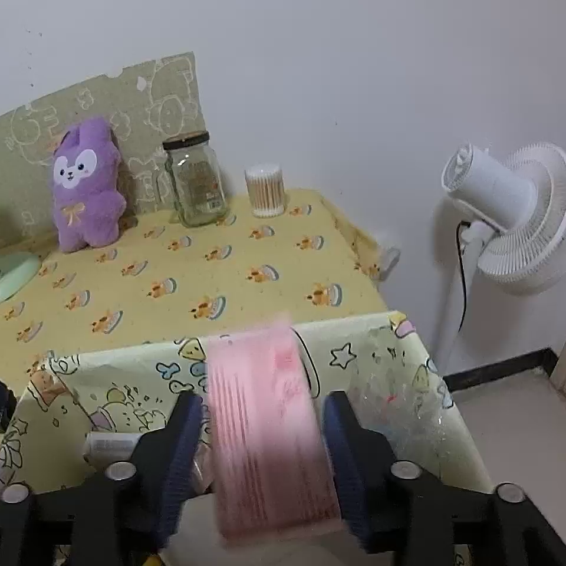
Operator: To pick up the pink pack, how wide is it across?
Robot: 3.6cm.
Operator: Could you estimate how far the cartoon-print storage box is from the camera?
Robot: 17.3cm.
Operator: Distance, the cartoon-print storage box at pixel [122, 377] to the white floor fan at pixel [517, 213]?
Robot: 60.1cm.
Operator: Which is further off, the white floor fan or the pink pack?
Robot: The white floor fan.
